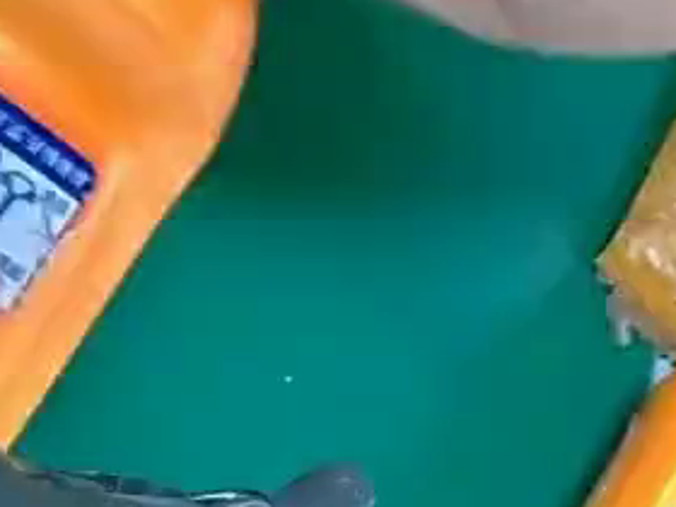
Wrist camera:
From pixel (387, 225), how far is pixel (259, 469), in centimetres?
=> Roughly 8.6 cm in a straight line.
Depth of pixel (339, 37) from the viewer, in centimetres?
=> It's roughly 31.0 cm from the lens.
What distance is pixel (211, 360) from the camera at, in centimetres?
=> Maybe 30.9 cm.
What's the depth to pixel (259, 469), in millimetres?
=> About 329 mm from the camera.
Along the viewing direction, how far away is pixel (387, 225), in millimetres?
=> I'd estimate 338 mm.
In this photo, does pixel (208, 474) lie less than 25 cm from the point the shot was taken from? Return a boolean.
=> False
